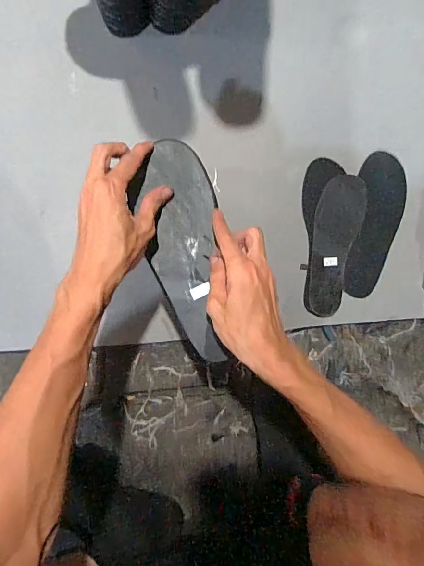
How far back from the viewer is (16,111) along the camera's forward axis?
0.545 meters

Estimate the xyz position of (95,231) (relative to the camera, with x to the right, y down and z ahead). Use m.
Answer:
(-0.114, -0.050, 0.358)

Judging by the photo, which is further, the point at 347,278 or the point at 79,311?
the point at 347,278

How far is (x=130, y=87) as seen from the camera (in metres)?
0.546

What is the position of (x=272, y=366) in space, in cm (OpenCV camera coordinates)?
(6.0, 8.2, 36.0)

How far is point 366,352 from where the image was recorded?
616 millimetres

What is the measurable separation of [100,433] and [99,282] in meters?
0.319

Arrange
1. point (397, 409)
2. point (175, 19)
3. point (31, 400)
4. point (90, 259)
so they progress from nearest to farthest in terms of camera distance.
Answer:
point (31, 400)
point (90, 259)
point (175, 19)
point (397, 409)

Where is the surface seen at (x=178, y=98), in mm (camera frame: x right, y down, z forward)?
(-52, -282, 557)

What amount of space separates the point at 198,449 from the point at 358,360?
30.1 centimetres

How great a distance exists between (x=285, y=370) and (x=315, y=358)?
0.895 ft

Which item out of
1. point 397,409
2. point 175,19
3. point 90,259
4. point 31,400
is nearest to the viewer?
point 31,400

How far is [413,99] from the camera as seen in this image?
22.79 inches

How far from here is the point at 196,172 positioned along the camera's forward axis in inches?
16.83

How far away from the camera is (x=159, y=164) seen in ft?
1.382

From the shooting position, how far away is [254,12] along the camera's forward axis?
0.565 metres

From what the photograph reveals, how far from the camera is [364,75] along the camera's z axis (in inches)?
23.51

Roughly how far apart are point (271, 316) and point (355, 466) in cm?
16.9

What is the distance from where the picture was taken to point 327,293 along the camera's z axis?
595 mm

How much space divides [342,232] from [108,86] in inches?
16.74

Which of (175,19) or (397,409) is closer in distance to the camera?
(175,19)

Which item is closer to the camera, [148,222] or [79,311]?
[79,311]

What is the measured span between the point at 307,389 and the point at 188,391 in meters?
0.250
